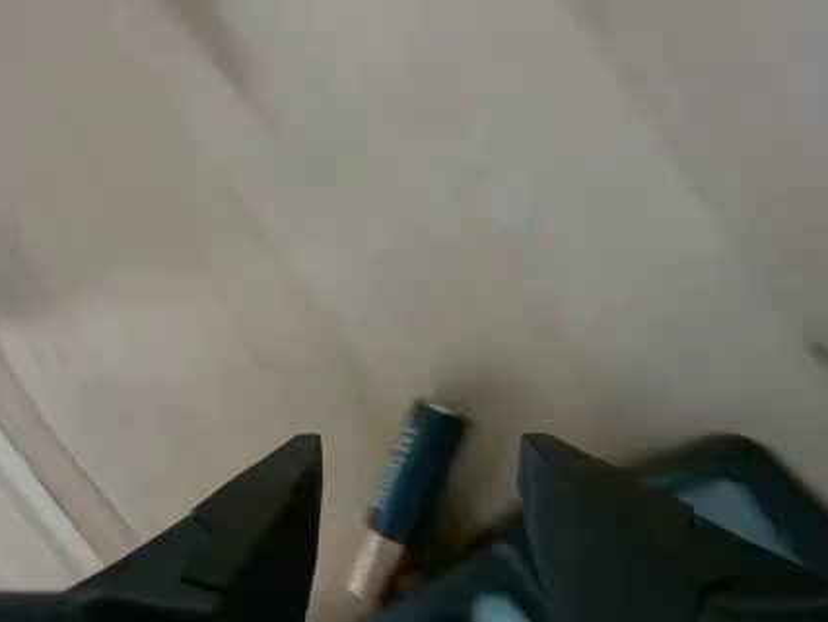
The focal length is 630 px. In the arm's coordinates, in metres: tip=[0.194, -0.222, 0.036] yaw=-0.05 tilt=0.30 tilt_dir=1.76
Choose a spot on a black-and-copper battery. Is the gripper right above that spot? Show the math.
Black-and-copper battery: at (426, 448)
Spot straight below the gripper: (427, 419)
Error right in the image ≈ -0.001 m
Error up in the image ≈ -0.007 m
Image right, in the arm's axes = (cos(yaw), sin(yaw)) = (cos(-0.05), sin(-0.05)) = (0.999, -0.050)
Image up, in the arm's axes = (-sin(yaw), cos(yaw)) = (0.050, 0.999)
Move = error right × image right + error up × image up = -0.001 × (0.999, -0.050) + (-0.007) × (0.050, 0.999) = (-0.001, -0.007) m
Target = tip + move = (0.194, -0.222) + (-0.001, -0.007) = (0.193, -0.229) m
Distance to move = √((-0.001)² + (-0.007)²) = 0.007 m
Lined up (within 0.02 m)? 0.007 < 0.02, so yes
